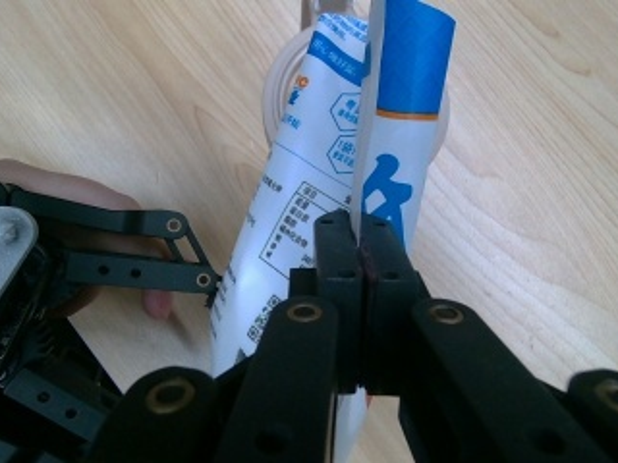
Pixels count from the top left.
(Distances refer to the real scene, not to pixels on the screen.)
**Question:** how far pixel (215, 276) from pixel (391, 164)
Tell me briefly.
**Answer:** Approximately 7.7cm.

**Question:** How far off is pixel (615, 93) from whoever took this picture? Tell me briefly.
**Answer:** Looks like 27.6cm.

**Question:** Are the camera and pixel (443, 195) more than 17cm apart? (yes/no)
**Answer:** yes

